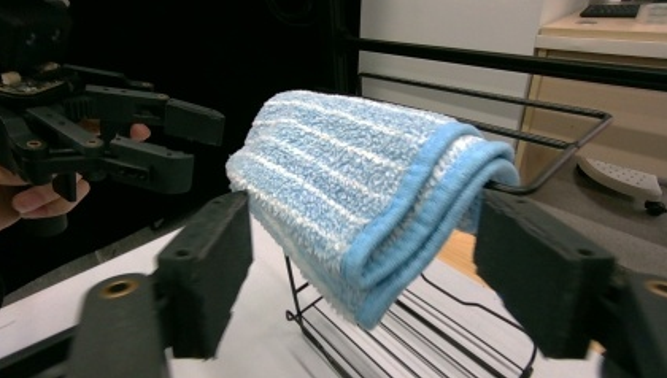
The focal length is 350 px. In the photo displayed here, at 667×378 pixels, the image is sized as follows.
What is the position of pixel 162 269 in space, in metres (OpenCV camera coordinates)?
(-0.033, 0.015, 0.066)

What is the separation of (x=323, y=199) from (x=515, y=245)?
0.077m

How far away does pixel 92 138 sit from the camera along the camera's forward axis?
0.176 metres

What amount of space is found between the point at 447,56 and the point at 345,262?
1.114m

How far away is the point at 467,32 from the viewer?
4.310 ft

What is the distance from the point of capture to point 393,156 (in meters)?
0.134

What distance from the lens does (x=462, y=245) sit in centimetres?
51.1

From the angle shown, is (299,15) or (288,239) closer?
(288,239)

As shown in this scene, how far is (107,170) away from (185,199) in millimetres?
1498

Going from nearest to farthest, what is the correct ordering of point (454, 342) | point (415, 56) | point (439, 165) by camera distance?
point (439, 165) → point (454, 342) → point (415, 56)

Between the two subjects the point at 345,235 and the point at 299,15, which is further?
the point at 299,15

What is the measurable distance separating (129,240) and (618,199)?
214.9cm

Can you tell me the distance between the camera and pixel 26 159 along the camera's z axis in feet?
0.524

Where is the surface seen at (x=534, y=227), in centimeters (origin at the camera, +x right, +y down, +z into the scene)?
(4.5, 0.9, 7.7)

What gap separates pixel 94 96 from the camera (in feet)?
0.719

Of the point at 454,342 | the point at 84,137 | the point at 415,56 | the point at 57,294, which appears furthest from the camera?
the point at 415,56

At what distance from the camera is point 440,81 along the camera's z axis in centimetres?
149.1

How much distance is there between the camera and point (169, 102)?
0.769 ft

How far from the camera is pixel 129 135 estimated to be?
0.244 meters

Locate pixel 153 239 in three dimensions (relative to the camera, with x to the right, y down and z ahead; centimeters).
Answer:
(-79.4, 22.1, 151.5)

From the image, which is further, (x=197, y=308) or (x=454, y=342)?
(x=454, y=342)

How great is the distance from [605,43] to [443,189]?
1.262 metres

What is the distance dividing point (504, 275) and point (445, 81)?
153.4 cm
